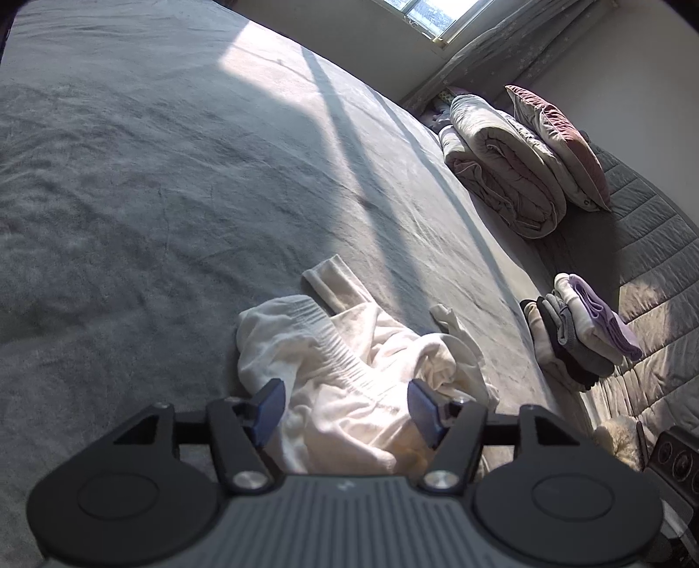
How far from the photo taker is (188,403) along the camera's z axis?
15.9 cm

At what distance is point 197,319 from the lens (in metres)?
0.191

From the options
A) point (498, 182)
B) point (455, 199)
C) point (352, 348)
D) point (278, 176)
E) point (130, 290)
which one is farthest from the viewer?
point (498, 182)

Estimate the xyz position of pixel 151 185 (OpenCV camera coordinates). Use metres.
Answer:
(-0.159, -0.102, 0.222)

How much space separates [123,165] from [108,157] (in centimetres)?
1.9

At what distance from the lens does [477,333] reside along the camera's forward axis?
1.392 ft

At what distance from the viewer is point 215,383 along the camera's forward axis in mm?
175

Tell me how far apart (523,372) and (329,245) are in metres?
0.362

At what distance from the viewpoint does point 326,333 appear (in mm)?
205

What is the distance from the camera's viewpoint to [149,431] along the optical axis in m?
0.077

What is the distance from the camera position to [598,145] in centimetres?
117.3

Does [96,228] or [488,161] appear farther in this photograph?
[488,161]

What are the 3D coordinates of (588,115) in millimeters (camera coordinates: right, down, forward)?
(1435, -1134, 1265)

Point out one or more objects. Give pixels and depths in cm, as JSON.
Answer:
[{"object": "pillow", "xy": [558, 135], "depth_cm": 84.6}, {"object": "crumpled white garment", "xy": [385, 344], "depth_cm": 26.4}, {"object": "grey bed", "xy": [174, 174], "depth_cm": 24.4}, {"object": "rolled duvet", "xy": [502, 166], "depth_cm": 94.7}]

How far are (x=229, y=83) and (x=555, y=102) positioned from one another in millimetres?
2209

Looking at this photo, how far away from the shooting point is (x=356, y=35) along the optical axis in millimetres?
1727

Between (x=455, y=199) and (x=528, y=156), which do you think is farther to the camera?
(x=528, y=156)

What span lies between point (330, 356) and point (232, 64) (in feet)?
2.070
